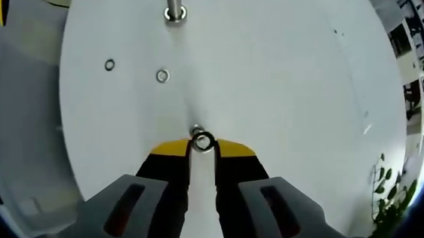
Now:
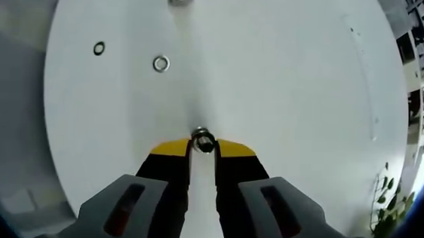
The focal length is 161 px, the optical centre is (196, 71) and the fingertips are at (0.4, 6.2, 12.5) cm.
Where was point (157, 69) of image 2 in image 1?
[159, 80]
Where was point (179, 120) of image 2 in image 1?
[179, 123]
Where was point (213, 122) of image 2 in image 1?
[211, 124]
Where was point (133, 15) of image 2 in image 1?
[135, 35]
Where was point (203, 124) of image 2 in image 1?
[202, 125]
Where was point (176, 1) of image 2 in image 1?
[171, 23]
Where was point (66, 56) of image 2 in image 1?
[79, 72]
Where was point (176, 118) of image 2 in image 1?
[176, 121]
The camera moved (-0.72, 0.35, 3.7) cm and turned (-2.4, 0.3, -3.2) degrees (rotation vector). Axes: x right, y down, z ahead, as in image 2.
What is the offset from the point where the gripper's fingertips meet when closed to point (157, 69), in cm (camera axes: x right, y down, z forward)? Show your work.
Match in image 1: (159, 80)
Lens distortion: small
Without the rotation = (159, 80) rotated by (2.4, -0.3, 3.2) degrees = (158, 71)
Disparity in y = 71 - 69 = 2 px, too small to triangulate
Depth by eye ≈ 17.3 cm
Right of the camera = (x - centre x) · depth / focal length = (157 - 196) · 17.3 / 161 = -4.2 cm
Down from the camera = (y - centre y) · depth / focal length = (69 - 71) · 17.3 / 161 = -0.2 cm
Offset = (right, down, depth) - fingertips = (-4.2, -0.2, 17.3) - (0.4, 6.2, 12.5) = (-4.6, -6.4, 4.8) cm
Would the fingertips close on that exact spot? no
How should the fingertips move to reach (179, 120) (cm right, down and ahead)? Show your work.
Match in image 1: (179, 123)
Lens distortion: small
Without the rotation = (179, 123) rotated by (2.4, -0.3, 3.2) degrees = (176, 115)
Disparity in y = 115 - 120 = -5 px, too small to triangulate
Depth by eye ≈ 16.0 cm
Right of the camera ≈ -1.8 cm
Down from the camera ≈ 5.0 cm
Offset = (right, down, depth) - fingertips = (-1.8, 5.0, 16.0) - (0.4, 6.2, 12.5) = (-2.2, -1.2, 3.5) cm
Would the fingertips close on that exact spot? no
